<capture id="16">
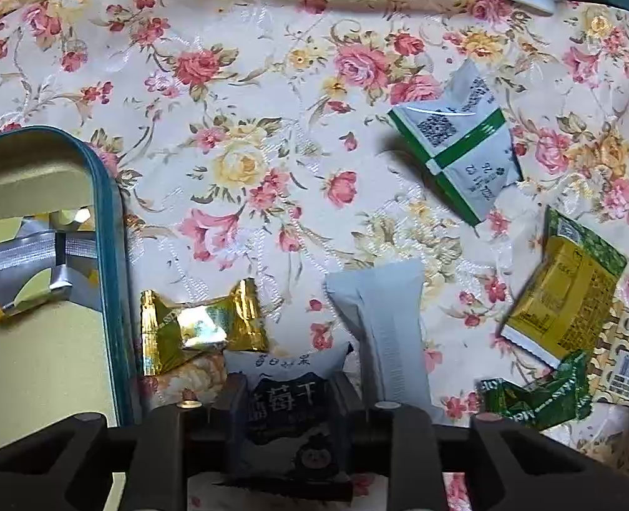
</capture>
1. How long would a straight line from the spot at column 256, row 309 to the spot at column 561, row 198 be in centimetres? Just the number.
15.4
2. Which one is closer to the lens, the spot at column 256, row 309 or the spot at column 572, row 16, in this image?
spot at column 256, row 309
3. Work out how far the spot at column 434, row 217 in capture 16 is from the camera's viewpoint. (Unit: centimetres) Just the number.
19.8
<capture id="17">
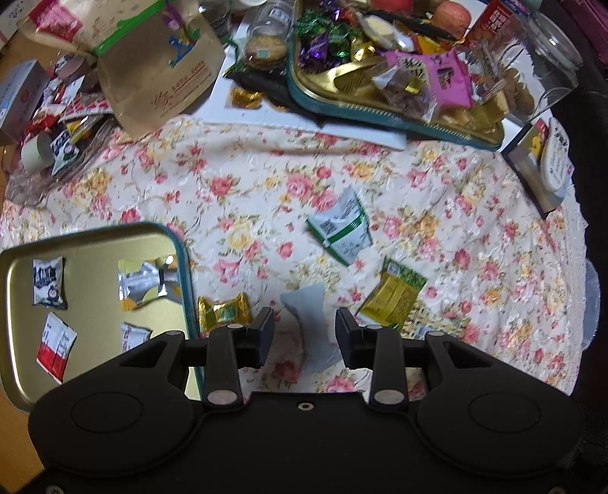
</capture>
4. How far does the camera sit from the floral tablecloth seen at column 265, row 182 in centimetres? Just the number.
27.8
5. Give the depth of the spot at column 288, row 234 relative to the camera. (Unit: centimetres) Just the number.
27.2
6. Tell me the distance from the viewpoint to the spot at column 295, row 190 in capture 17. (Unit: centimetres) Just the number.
28.0
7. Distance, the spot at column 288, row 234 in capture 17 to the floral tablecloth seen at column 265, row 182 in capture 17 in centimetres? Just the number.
5.8
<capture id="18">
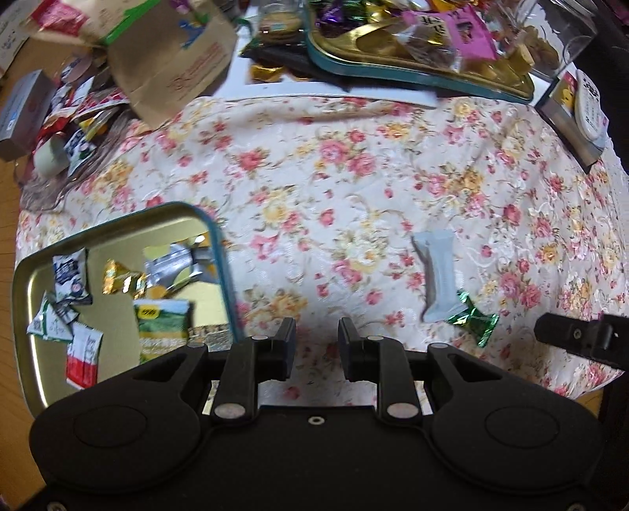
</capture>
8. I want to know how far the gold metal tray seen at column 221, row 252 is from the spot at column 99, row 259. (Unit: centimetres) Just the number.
14.9
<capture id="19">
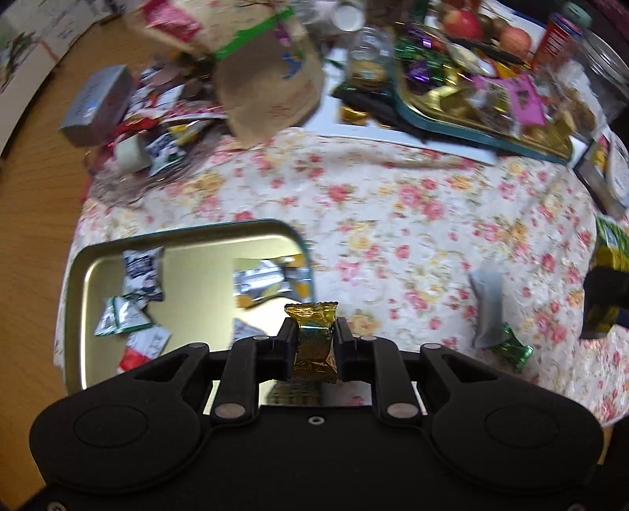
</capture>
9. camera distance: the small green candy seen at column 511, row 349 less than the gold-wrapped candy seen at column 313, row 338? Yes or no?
no
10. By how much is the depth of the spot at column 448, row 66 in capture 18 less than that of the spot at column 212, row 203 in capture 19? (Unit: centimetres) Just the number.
10.1
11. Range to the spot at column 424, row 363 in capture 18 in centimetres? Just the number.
9.1
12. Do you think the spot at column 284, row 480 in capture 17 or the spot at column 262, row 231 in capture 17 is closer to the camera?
spot at column 284, row 480 in capture 17
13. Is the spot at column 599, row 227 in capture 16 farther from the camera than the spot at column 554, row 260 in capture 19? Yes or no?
no
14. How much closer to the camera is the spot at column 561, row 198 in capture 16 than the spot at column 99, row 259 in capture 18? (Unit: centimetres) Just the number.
4.1
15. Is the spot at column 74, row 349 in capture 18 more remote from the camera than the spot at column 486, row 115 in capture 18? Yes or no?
no
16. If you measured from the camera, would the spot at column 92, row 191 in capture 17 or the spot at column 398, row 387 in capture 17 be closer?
spot at column 398, row 387 in capture 17
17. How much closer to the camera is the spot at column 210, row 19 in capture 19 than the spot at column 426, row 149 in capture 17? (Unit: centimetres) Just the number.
8.2
